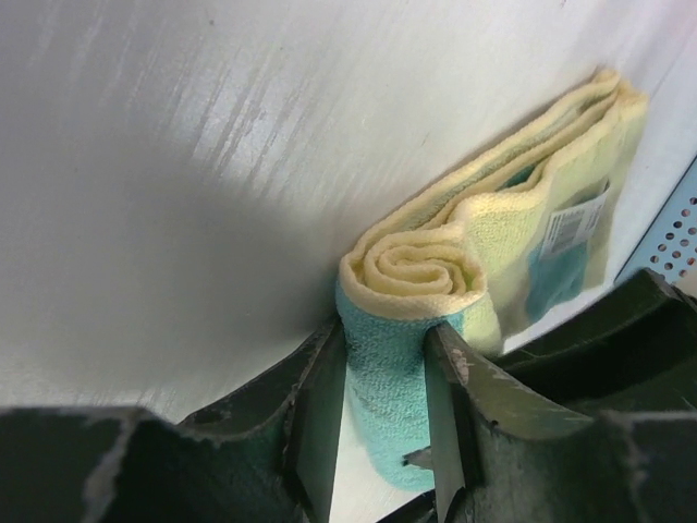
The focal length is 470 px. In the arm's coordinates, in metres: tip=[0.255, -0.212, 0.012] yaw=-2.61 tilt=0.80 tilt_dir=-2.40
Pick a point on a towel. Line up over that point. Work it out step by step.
Towel: pixel (474, 258)
Where the gripper would land: (360, 306)
Offset right in the picture ≈ 0.027 m
Offset up in the picture ≈ 0.018 m
Picture right, in the arm's axes = (cos(yaw), sin(yaw)) = (cos(-2.61), sin(-2.61)) = (-0.862, -0.507)
Picture up, in the arm's axes = (-sin(yaw), cos(yaw)) = (0.507, -0.862)
Move = offset right × picture right + offset up × picture up = 0.027 × (-0.862, -0.507) + 0.018 × (0.507, -0.862) = (-0.014, -0.029) m
Goal = tip + move = (0.255, -0.212) + (-0.014, -0.029) = (0.241, -0.241) m
Distance to move = √((-0.014)² + (-0.029)²) = 0.032 m
Lined up to begin with (within 0.02 m)? 0.032 ≥ 0.02, so no
